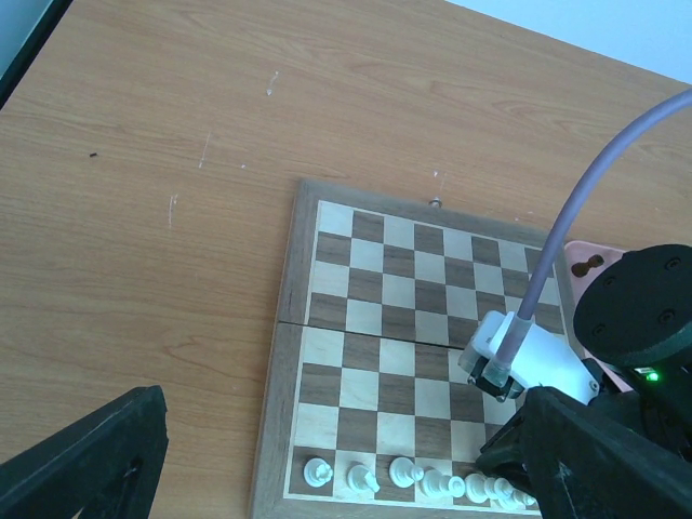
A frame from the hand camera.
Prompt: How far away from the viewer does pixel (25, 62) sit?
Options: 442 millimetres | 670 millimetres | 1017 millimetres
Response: 442 millimetres

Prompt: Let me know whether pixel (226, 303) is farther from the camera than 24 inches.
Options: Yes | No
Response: No

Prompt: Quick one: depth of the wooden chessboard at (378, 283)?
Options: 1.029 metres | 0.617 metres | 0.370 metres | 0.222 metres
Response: 0.370 metres

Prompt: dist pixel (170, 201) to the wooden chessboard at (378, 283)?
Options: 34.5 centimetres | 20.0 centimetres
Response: 20.0 centimetres

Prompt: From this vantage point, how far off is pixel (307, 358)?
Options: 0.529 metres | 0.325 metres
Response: 0.325 metres

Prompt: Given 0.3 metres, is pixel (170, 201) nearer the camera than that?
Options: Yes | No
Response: No

